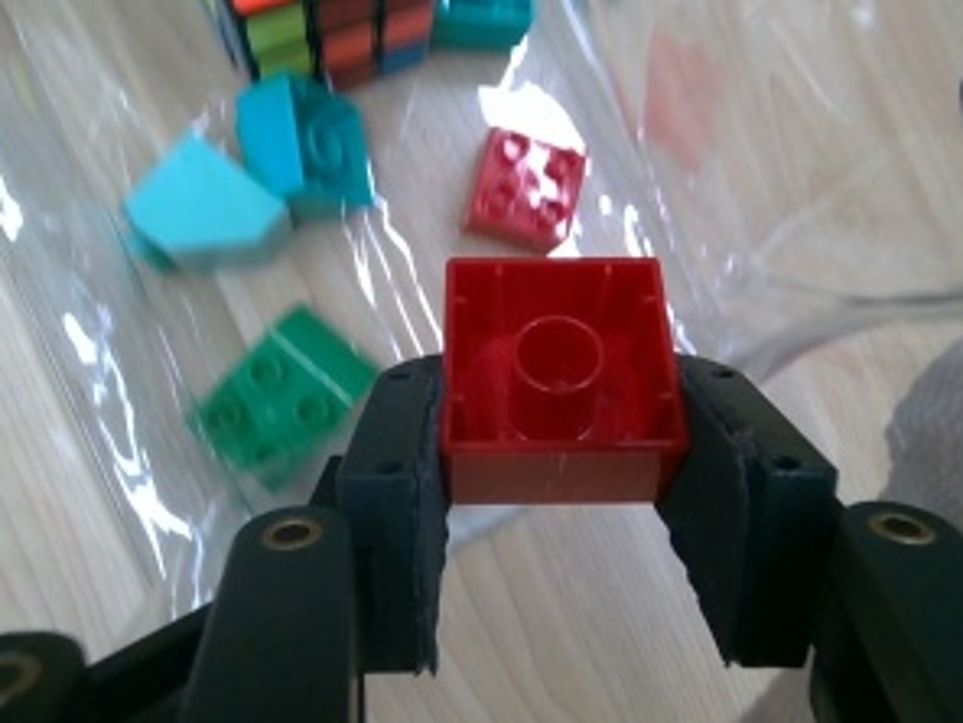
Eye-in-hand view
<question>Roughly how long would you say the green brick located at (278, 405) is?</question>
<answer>4.7 centimetres.</answer>
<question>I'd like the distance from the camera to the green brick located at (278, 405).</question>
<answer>19.1 centimetres.</answer>
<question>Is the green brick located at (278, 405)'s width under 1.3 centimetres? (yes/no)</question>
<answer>No.</answer>
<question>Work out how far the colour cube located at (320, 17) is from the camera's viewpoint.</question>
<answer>17.6 centimetres.</answer>
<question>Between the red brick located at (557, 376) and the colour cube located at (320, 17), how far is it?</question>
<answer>12.8 centimetres.</answer>
